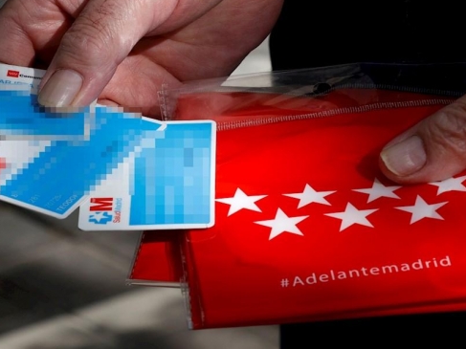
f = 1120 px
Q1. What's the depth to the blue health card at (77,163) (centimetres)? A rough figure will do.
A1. 51 centimetres

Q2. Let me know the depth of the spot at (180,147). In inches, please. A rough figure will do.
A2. 20 inches

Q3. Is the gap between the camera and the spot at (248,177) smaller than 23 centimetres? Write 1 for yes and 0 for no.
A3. 0

